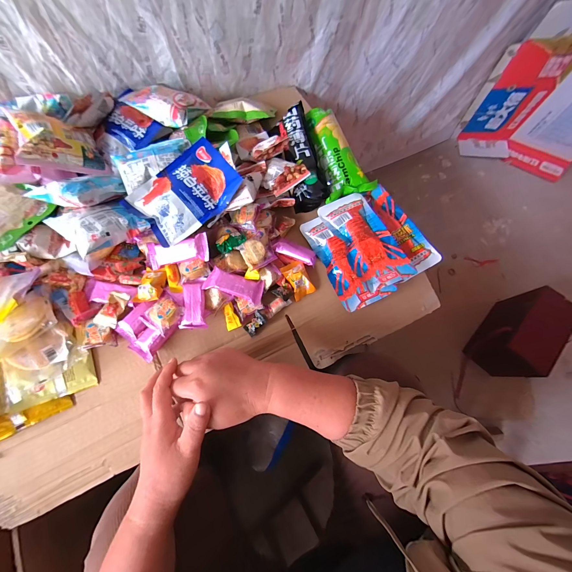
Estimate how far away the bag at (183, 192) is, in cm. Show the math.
Opposite edges: (152, 229), (233, 167)
Physical span ≈ 16.8 cm
Span in pixels = √((233 - 152)² + (229 - 167)²) = 102 px
Focal length ≈ 250 px
Depth = focal length × physical span / span in pixels = 250 × 16.8 / 102 = 41.2 cm
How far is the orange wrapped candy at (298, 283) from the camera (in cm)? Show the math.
Opposite edges: (289, 263), (306, 295)
Physical span ≈ 6.7 cm
Span in pixels = √((306 - 289)² + (295 - 263)²) = 36 px
Depth = focal length × physical span / span in pixels = 250 × 6.7 / 36 = 46.5 cm
